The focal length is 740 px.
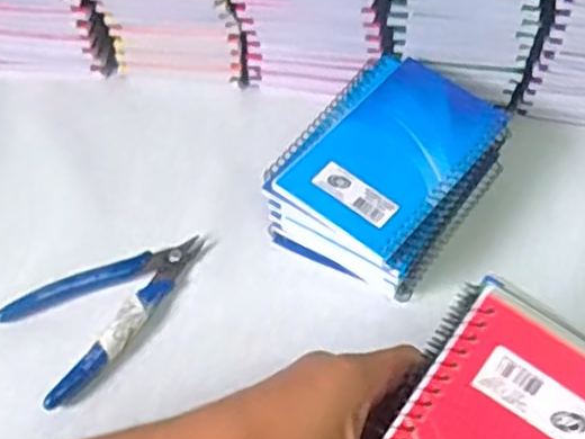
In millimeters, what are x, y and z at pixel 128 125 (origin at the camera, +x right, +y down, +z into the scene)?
(-111, -64, 532)

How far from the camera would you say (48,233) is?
1.582ft

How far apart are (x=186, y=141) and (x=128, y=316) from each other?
0.451ft

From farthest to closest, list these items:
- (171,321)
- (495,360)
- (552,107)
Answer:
(552,107) → (171,321) → (495,360)

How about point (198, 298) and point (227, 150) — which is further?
point (227, 150)

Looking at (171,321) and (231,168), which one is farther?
(231,168)

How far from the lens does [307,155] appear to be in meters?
0.441

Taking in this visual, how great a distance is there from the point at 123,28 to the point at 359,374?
31.9cm

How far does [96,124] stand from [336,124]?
179 millimetres

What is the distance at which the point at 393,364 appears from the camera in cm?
31.2

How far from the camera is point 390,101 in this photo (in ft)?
1.520

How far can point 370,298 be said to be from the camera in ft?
1.476

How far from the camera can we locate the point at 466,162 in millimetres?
435

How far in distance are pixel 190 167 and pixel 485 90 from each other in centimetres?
20.5

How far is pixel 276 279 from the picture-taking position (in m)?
0.465

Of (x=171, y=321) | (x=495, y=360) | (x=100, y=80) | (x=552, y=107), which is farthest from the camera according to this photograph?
(x=100, y=80)

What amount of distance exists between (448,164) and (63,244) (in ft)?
0.788

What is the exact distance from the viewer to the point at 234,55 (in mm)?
523

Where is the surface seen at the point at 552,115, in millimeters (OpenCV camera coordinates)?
(185, -74, 513)

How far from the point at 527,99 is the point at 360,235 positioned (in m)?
0.175

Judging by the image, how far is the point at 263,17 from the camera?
483 millimetres

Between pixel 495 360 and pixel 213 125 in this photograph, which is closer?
pixel 495 360

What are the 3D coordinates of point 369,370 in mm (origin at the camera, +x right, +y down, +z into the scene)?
(32, 63, 307)
